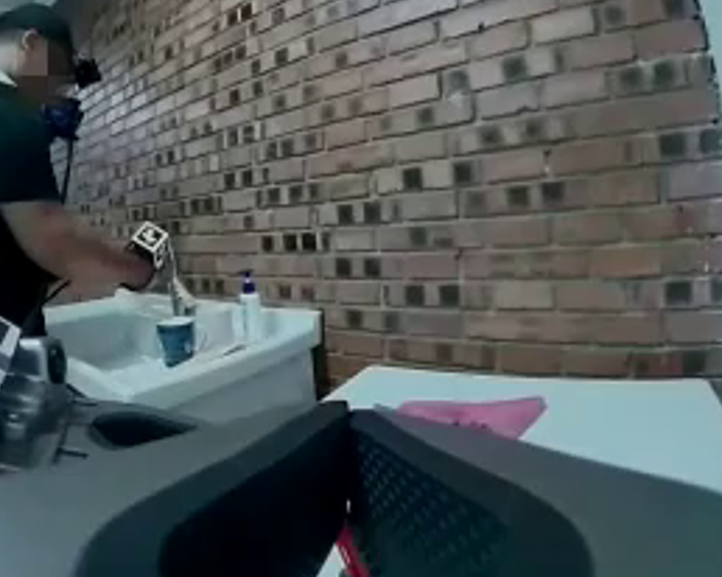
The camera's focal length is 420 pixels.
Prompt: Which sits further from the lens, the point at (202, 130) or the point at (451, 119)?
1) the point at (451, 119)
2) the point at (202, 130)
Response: 2

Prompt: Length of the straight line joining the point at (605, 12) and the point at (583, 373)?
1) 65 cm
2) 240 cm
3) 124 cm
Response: 1

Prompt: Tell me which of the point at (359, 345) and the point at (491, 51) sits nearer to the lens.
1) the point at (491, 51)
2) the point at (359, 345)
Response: 1

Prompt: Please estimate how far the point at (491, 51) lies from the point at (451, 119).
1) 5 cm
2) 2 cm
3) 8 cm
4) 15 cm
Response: 4

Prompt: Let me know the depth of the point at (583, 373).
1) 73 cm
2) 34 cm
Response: 1

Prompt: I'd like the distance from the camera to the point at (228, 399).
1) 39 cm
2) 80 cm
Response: 2

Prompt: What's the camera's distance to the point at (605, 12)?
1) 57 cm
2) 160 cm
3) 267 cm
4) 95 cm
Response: 1

